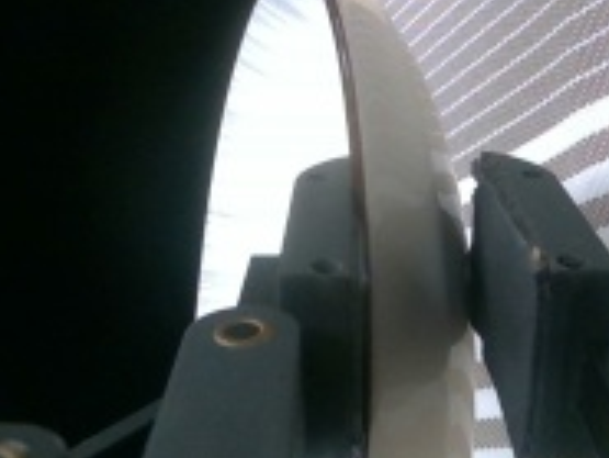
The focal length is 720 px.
> the depth at the plate at pixel <383, 176>? Measure in millimeters.
roughly 90 millimetres
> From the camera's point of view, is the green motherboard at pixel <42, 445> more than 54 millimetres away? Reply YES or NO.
This photo doesn't show any green motherboard.
> Depth of pixel <594, 140> from the viewer? Measure in millimeters.
roughly 250 millimetres
